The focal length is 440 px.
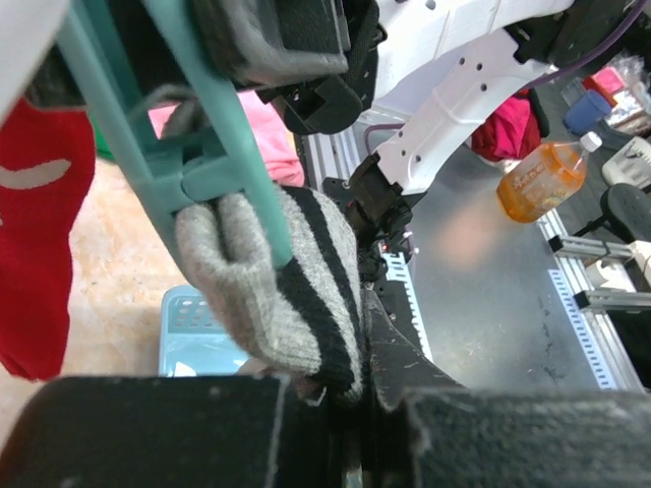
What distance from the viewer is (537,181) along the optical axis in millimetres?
779

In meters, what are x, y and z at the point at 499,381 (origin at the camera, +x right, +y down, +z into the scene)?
(0.252, 0.199, 0.618)

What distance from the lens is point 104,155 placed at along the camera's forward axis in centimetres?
54.6

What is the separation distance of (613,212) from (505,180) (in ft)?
3.267

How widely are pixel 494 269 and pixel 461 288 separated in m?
0.102

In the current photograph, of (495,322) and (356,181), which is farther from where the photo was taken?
(495,322)

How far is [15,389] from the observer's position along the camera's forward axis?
0.388 metres

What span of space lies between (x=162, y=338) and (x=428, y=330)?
368mm

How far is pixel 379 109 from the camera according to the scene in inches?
33.14

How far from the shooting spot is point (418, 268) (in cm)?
67.0

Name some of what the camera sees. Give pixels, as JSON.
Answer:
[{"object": "red sock", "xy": [7, 265]}, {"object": "grey striped sock", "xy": [292, 294]}]

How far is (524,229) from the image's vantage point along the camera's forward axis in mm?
852

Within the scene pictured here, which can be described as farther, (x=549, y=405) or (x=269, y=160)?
(x=269, y=160)

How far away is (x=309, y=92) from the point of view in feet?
0.805

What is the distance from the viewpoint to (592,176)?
3006 mm

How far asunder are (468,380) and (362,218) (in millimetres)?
269

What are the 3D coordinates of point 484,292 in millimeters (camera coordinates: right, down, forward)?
(262, 79, 706)

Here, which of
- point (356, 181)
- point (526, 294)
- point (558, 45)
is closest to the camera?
point (558, 45)
